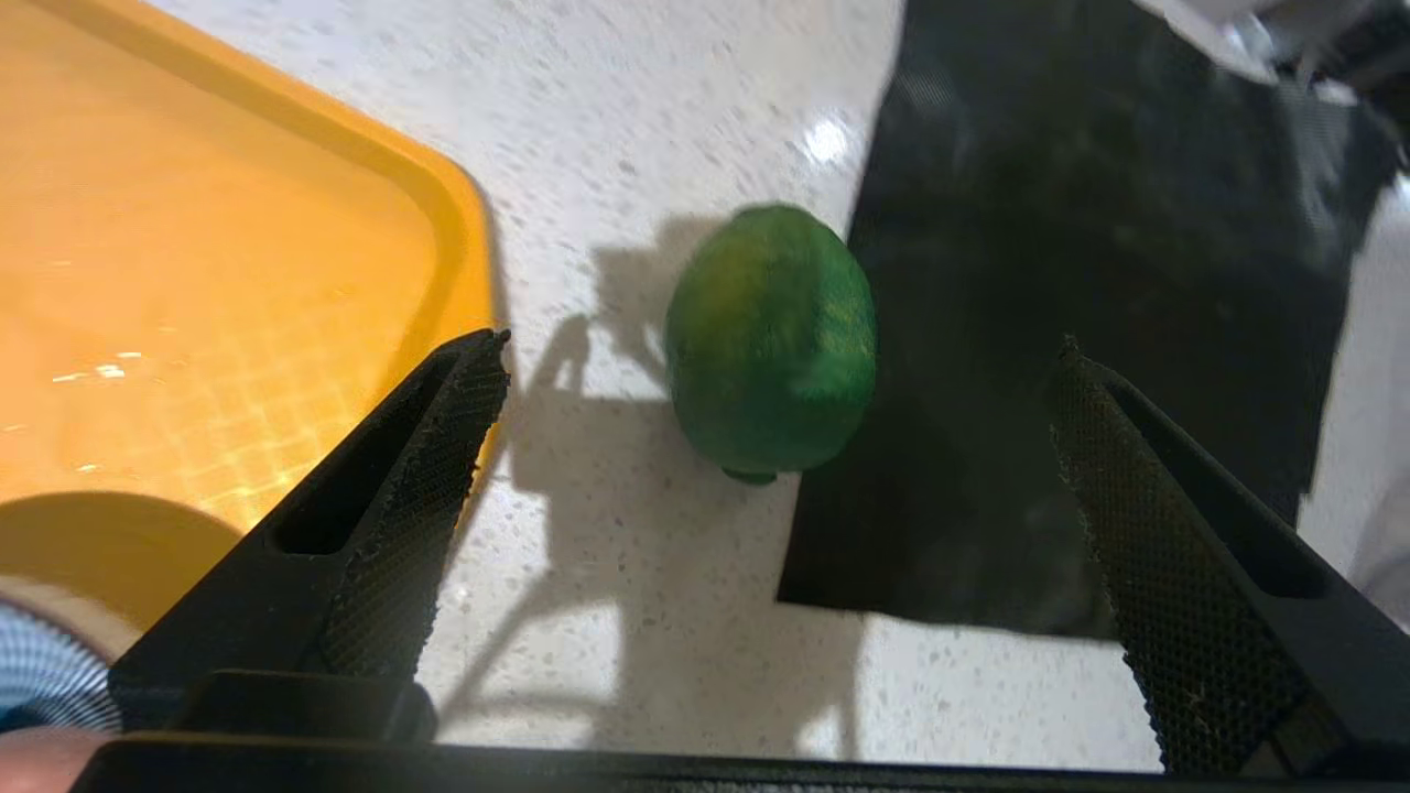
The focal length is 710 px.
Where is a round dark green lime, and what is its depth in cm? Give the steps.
Location: (770, 338)
Edges: (769, 204), (769, 481)
Apparent size = 481 - 204 = 277 px
True size ≈ 8.3 cm
Distance from the camera = focal length * true size / apparent size = 710 * 8.3 / 277 = 21.3 cm
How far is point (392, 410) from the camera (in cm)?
9.8
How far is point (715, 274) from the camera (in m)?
0.20
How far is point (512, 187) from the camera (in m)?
0.23
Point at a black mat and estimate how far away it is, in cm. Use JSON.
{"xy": [1058, 275], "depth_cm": 29.2}
